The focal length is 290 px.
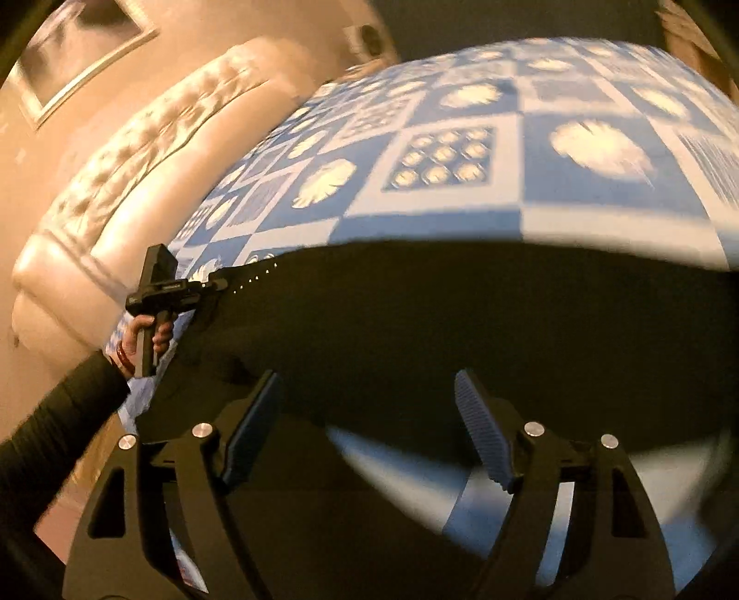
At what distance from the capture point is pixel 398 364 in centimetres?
20.5

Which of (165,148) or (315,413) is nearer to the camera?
(315,413)

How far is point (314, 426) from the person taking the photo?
205 millimetres

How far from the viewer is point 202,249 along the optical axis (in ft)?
2.125

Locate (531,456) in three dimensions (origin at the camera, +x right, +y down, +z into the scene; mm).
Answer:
(45, 44, 62)

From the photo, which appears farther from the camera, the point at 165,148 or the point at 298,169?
the point at 165,148

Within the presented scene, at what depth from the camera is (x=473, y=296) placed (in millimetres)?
210

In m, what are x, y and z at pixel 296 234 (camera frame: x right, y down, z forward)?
(-0.112, -0.099, 0.413)

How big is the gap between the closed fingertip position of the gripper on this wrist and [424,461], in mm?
81

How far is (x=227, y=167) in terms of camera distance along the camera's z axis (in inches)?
42.16

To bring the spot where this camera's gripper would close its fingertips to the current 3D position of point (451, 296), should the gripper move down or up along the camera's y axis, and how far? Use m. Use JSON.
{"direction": "up", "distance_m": 0.040}

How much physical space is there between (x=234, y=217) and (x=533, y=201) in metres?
0.666

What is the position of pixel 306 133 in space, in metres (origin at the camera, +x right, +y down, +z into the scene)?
(-0.217, -0.560, 0.818)

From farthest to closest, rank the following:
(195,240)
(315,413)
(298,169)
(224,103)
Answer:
(224,103), (195,240), (298,169), (315,413)

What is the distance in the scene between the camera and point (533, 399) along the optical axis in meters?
0.148

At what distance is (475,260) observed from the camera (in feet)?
0.753

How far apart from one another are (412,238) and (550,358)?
180 millimetres

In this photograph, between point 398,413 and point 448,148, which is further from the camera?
point 448,148

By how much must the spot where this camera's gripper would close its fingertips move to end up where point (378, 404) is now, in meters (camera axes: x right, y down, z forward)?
(0.005, 0.039, 0.066)

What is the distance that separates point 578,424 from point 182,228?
1.313 m

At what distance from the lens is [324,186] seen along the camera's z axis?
46.7 cm

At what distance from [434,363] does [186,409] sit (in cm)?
30.9

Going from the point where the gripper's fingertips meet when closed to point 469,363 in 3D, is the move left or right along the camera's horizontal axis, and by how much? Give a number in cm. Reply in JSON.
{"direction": "right", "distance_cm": 6.6}

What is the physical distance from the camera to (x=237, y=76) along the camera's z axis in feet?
3.460

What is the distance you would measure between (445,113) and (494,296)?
0.418m

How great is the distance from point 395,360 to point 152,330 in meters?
0.375

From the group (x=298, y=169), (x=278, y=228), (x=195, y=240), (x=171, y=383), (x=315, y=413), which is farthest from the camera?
(x=195, y=240)
